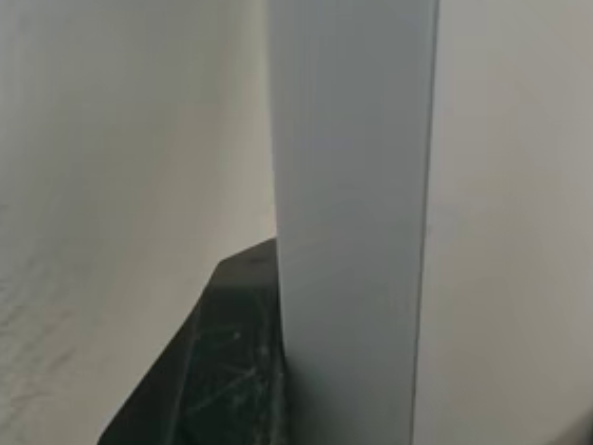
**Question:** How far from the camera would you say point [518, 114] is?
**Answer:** 5.5 cm, roughly.

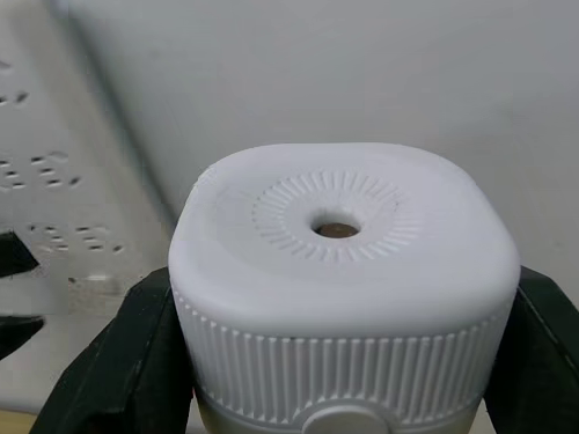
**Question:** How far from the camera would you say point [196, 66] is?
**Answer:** 19.6 cm, roughly.

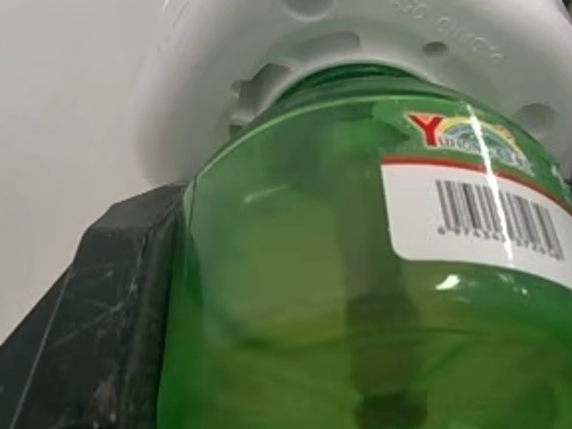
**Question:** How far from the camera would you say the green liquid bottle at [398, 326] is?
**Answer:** 6.3 cm, roughly.

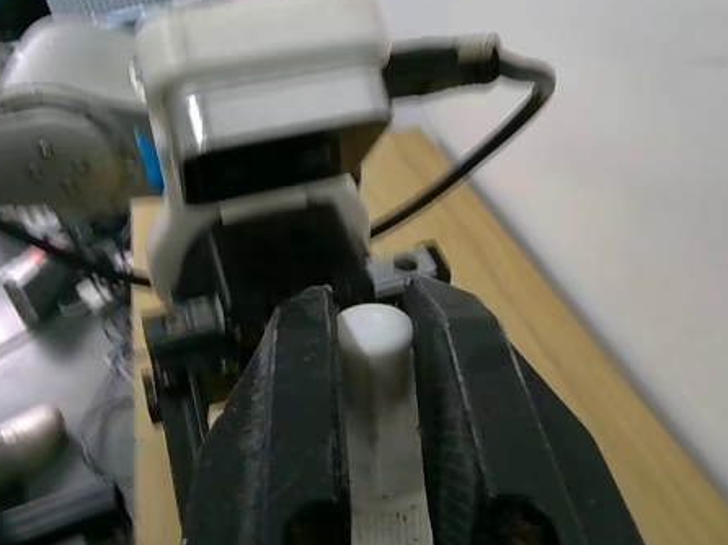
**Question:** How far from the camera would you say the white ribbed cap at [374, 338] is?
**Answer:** 9.4 cm, roughly.

